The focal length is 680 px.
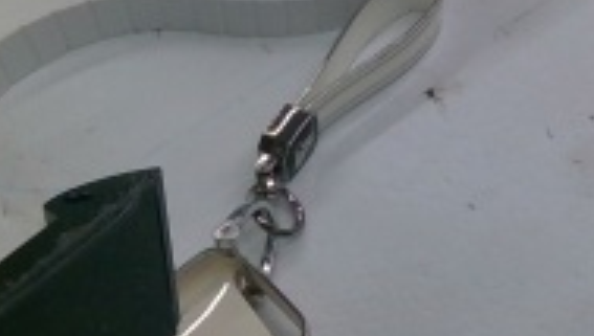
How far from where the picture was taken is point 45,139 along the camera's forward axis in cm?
21.6

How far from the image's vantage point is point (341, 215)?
193 millimetres

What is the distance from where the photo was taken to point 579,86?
21.5cm

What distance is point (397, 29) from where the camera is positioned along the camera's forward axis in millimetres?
231

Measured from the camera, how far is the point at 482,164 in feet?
0.654

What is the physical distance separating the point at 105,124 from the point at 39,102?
2.3 cm

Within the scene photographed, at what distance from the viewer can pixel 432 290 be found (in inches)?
6.93

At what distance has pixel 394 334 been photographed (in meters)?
0.170

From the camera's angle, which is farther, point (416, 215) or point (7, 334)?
point (416, 215)

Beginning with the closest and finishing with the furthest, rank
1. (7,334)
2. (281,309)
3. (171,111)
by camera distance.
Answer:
(7,334) → (281,309) → (171,111)

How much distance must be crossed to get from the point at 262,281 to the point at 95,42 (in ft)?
0.373

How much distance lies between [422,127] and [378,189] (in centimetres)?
2.8

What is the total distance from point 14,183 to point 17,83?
39 millimetres

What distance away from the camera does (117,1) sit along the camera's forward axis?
23.3cm

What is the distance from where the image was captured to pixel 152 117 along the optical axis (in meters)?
0.219

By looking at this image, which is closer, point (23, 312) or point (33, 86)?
point (23, 312)

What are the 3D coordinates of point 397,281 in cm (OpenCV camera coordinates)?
(2.7, 3.0, 17.9)

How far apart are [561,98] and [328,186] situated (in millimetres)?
83

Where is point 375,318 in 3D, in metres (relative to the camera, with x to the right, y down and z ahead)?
(0.020, 0.038, 0.173)

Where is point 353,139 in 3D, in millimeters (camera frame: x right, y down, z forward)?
(18, -9, 208)

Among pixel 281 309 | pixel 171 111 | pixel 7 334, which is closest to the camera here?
pixel 7 334
